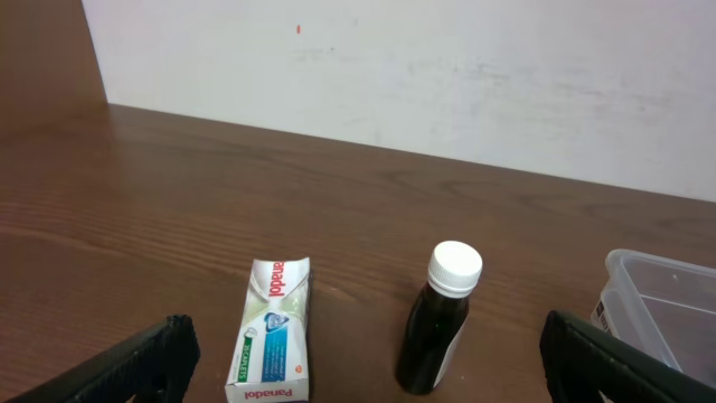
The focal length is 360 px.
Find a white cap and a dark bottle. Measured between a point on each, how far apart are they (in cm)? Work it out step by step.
White cap: at (455, 261), depth: about 21.3 cm
Dark bottle: at (439, 314), depth: about 22.0 cm
Gap in the image plane: about 3.4 cm
Depth gap = 22.0 - 21.3 = 0.7 cm
Total distance = sqrt(gap in the image plane^2 + depth gap^2) = sqrt(3.4^2 + 0.7^2) = 3.5 cm
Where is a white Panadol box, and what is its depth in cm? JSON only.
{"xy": [270, 364], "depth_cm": 23.2}
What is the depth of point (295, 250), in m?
0.381
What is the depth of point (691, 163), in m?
0.557
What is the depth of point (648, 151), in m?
0.561
